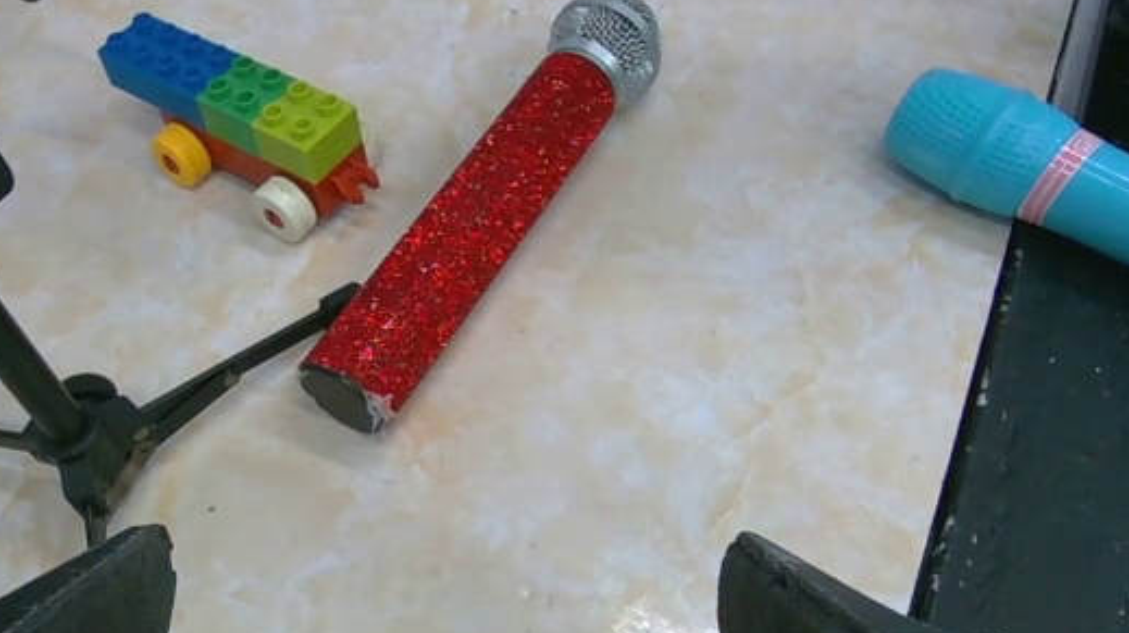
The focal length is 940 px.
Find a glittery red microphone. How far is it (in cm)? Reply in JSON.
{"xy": [383, 342], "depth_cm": 33.6}
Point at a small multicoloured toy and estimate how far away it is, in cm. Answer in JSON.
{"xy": [255, 125], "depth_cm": 38.5}
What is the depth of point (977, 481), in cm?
32.2
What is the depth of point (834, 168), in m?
0.407
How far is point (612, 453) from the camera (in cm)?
34.3
